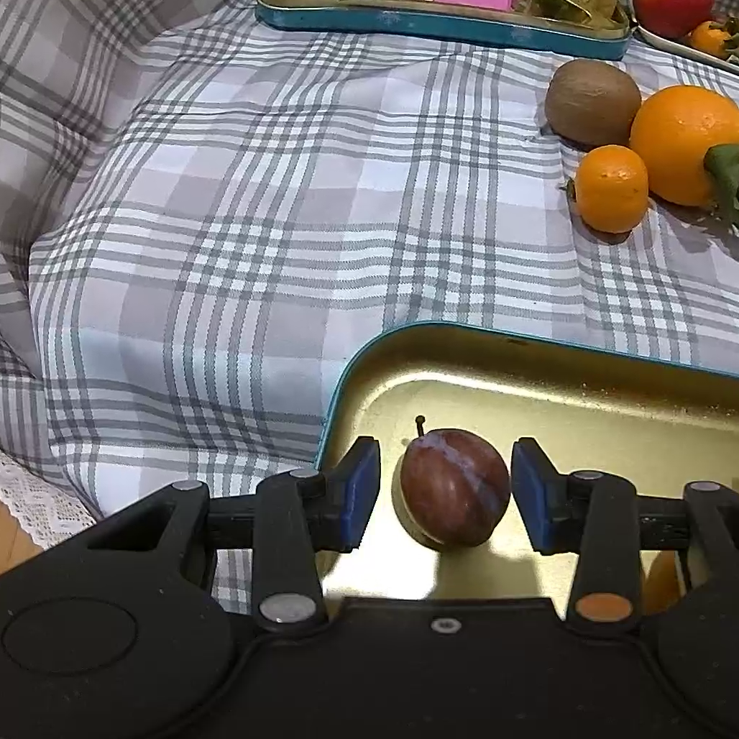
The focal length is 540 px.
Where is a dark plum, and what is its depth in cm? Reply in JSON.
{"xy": [456, 487], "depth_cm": 17.0}
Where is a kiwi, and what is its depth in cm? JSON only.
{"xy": [592, 101], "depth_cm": 28.0}
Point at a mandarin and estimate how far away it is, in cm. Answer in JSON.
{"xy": [612, 198], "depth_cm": 24.4}
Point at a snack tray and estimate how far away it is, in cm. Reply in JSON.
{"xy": [438, 26], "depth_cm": 35.6}
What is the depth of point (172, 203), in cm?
24.6
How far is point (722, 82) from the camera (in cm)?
39.2
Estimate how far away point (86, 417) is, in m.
0.22
